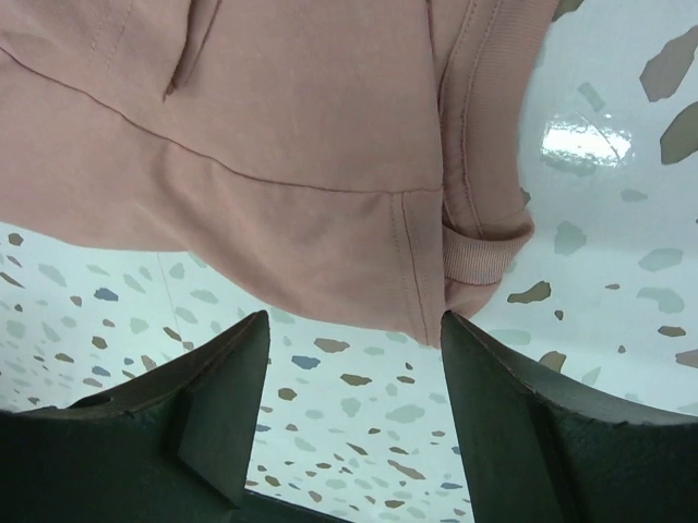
(1) What depth does the camera see the pink cloth at 273,142 at? Reply in plain English. (Use "none" if it's out of view.)
Solution: Approximately 6.4 inches.
